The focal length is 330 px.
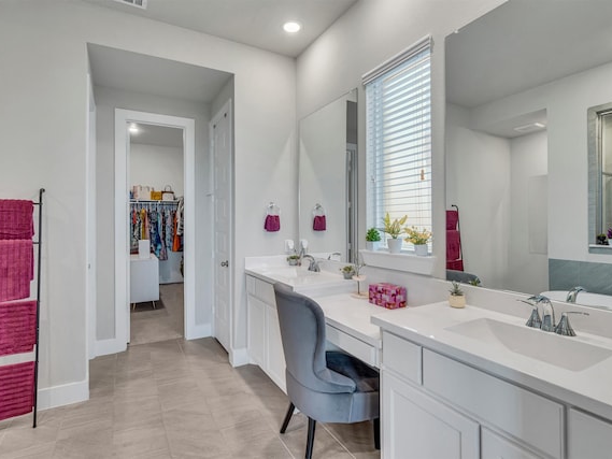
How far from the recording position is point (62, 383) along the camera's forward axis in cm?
239

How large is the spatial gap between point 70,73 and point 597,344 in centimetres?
337

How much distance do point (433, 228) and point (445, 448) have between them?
111 cm

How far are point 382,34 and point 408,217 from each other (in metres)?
1.27

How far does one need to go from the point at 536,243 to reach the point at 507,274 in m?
0.19

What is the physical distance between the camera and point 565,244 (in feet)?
4.69

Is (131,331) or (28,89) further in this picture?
(131,331)

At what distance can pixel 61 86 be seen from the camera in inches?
93.3

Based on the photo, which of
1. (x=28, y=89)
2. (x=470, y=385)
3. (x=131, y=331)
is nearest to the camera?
(x=470, y=385)

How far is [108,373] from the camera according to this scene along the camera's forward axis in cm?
290

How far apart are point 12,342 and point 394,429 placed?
2.41m

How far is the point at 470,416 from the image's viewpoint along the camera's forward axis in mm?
1128

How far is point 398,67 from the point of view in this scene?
2.17m

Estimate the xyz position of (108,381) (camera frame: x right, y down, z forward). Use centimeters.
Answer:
(-167, 128, 276)

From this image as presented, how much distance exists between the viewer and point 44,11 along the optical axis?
233 cm

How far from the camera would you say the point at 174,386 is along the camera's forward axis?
8.79 feet

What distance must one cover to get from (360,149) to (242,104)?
1.30 metres

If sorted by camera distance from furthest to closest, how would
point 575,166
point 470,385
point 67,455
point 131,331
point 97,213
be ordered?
1. point 131,331
2. point 97,213
3. point 67,455
4. point 575,166
5. point 470,385

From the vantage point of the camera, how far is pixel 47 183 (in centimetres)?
234

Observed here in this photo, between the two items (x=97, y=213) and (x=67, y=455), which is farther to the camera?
(x=97, y=213)

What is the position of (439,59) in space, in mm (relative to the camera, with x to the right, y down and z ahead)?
(747, -954, 1894)

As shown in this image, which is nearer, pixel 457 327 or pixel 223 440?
pixel 457 327

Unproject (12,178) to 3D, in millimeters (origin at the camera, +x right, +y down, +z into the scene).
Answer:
(-2019, -347, 2235)
